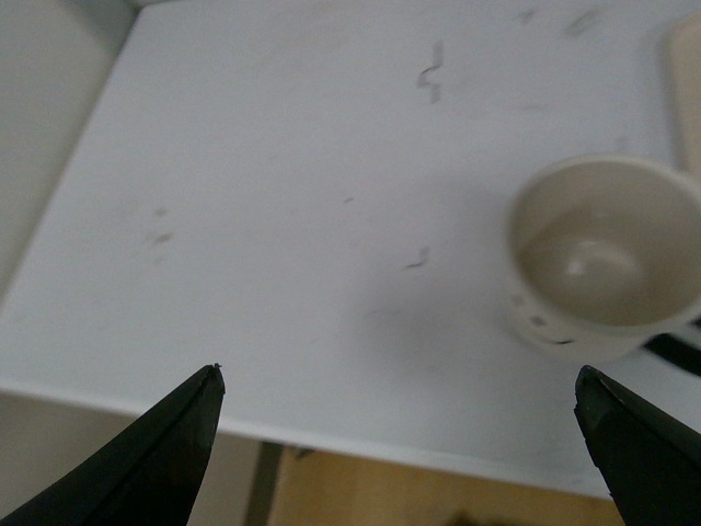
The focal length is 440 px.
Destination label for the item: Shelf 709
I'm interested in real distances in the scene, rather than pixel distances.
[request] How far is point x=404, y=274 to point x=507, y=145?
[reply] 14.2 cm
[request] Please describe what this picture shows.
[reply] The picture shows an empty, cream-coloured cup on a scuffed white surface, with two black gripper fingers in the foreground and a wooden surface visible below.
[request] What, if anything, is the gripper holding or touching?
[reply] Nothing
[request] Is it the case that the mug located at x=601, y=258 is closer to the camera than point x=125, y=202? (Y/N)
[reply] Y
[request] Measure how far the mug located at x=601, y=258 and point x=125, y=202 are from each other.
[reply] 42.4 cm
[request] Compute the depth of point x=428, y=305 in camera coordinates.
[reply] 30.9 cm
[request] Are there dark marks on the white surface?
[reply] Yes, there are several dark marks on the white surface.
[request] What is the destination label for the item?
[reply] The destination label for the item is Shelf 709.
